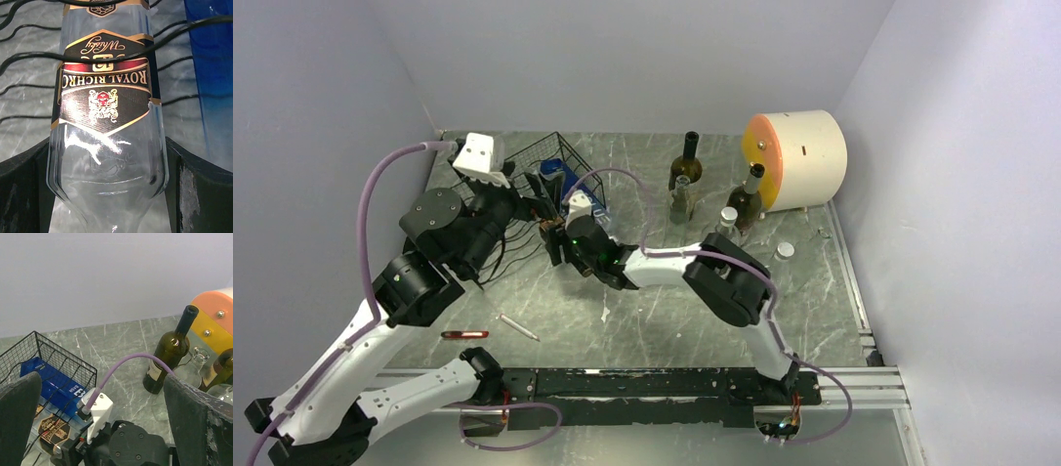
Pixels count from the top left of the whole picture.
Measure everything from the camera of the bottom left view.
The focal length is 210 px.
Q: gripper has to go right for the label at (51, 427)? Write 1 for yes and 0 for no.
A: 0
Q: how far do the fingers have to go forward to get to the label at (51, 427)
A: 6.8 cm
